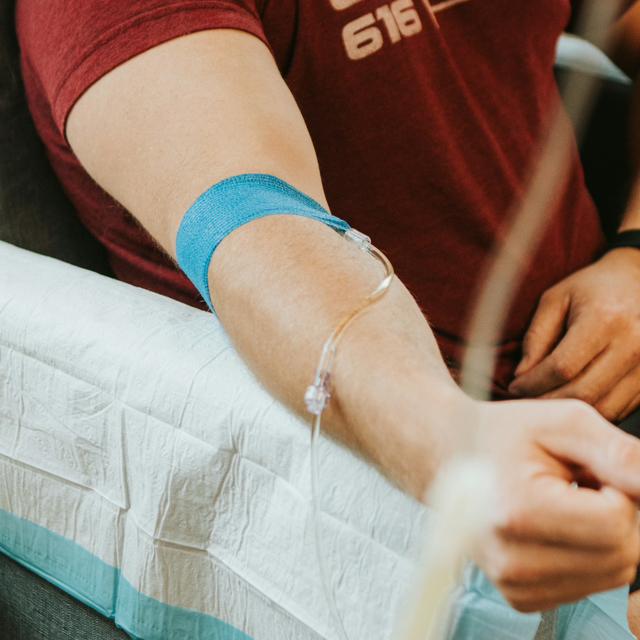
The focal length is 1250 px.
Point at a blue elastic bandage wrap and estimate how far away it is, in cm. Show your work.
Position in the image: (234, 214)
Opposite edges: (176, 245), (299, 189)
Apparent size = sqrt((299 - 176)^2 + (245 - 189)^2) = 135 px
Real size: about 9.5 cm
Distance from the camera = focal length * real size / apparent size = 1250 * 9.5 / 135 = 88.0 cm
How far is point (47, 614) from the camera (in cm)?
113.3
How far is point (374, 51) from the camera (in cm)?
111.2
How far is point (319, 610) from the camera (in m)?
0.882
